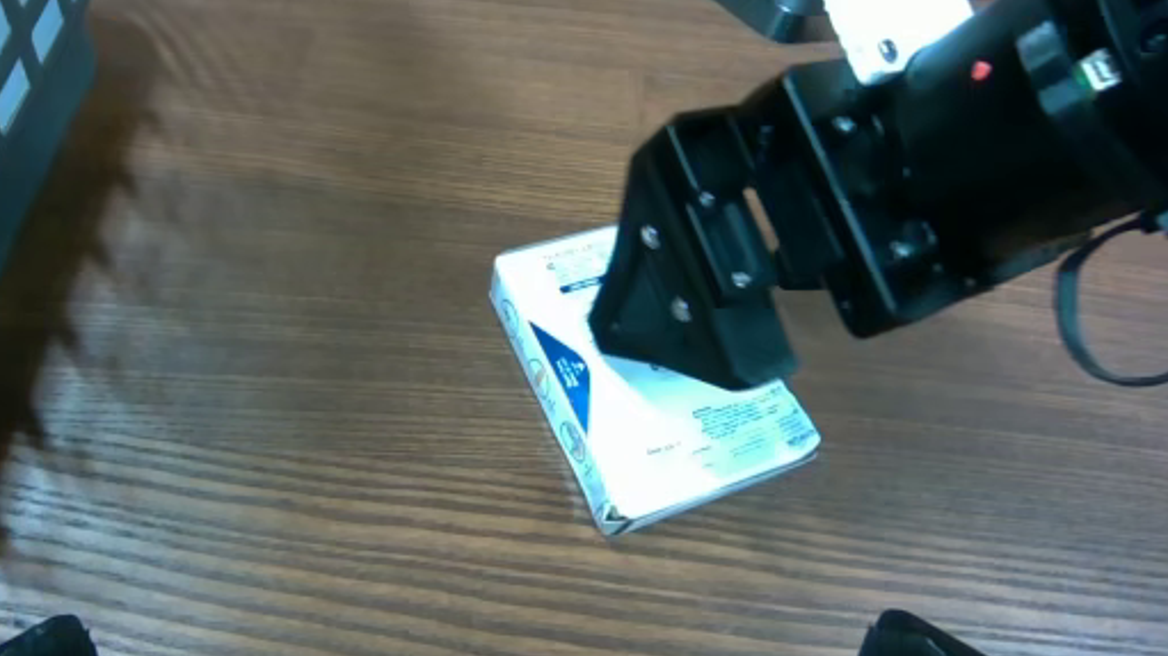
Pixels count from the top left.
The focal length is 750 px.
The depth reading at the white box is 244 millimeters.
